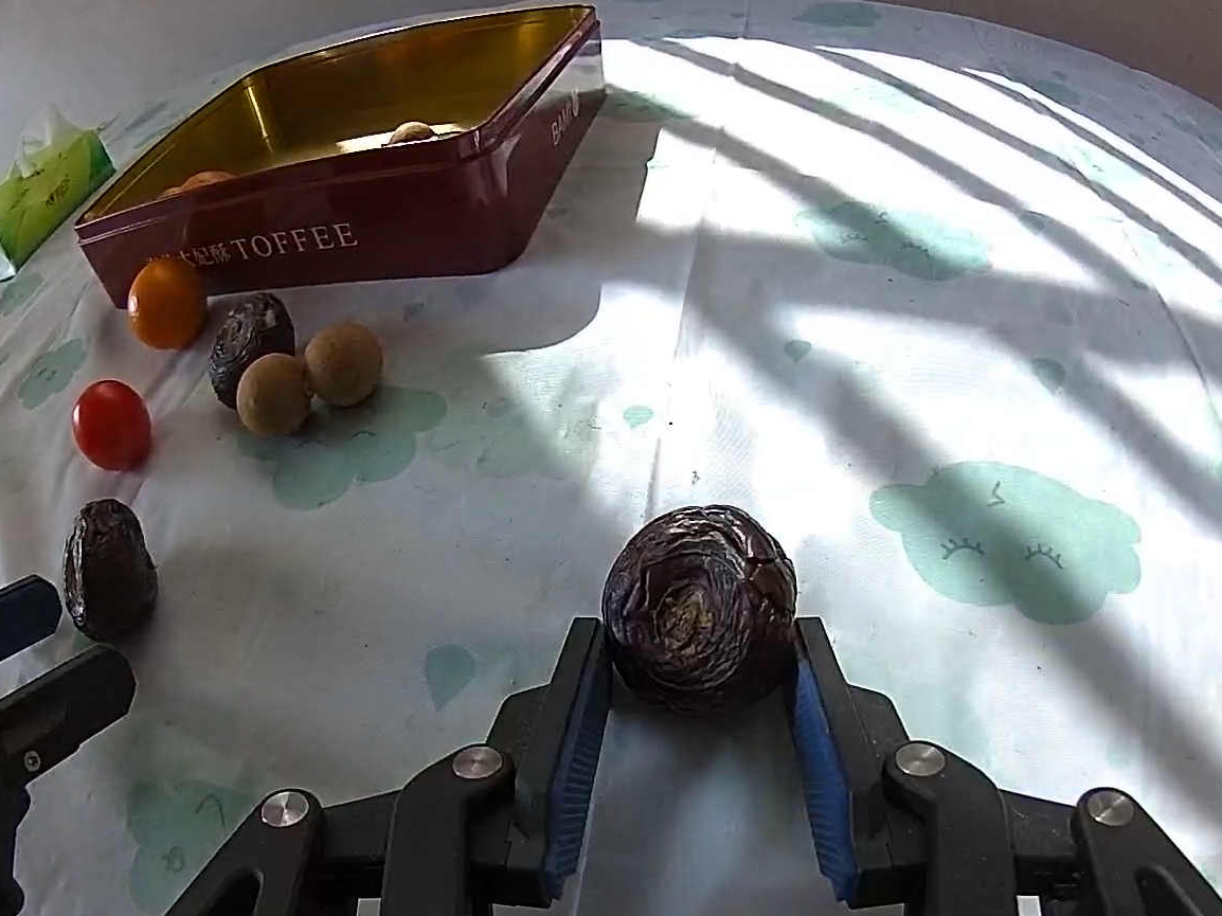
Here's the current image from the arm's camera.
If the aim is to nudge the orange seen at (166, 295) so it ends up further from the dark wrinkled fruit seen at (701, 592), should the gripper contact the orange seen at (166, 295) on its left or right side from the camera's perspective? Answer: right
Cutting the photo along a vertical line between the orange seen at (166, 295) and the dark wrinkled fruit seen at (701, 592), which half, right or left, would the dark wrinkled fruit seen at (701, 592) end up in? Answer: right
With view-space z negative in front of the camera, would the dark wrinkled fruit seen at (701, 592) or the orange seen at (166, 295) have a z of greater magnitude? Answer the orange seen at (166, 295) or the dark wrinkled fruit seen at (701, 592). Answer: the orange
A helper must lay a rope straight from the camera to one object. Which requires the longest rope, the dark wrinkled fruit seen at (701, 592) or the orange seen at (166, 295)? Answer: the orange
